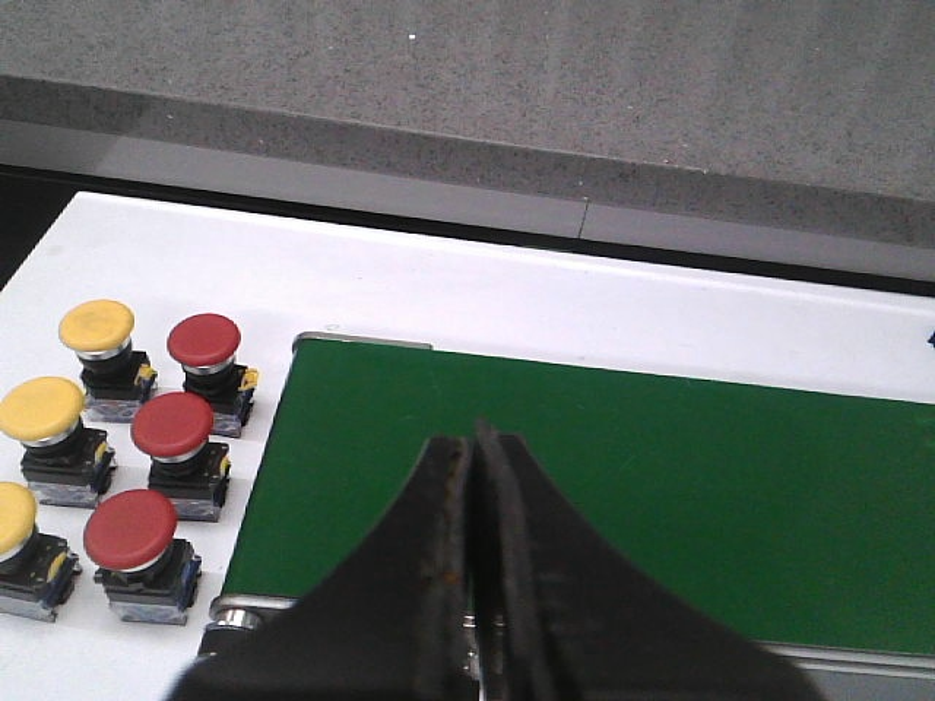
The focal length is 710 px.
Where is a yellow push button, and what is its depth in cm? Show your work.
Pixel: (18, 503)
Endpoints: (18, 485), (18, 545)
Span in the image = 545 − 485 = 60 px
True span ≈ 2.8 cm
Distance from the camera = focal length × true span / span in the image = 710 × 2.8 / 60 = 33.1 cm
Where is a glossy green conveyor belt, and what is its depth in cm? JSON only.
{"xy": [775, 504], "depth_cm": 36.5}
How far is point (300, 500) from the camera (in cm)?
34.2
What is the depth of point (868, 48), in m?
0.715
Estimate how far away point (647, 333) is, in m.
0.539
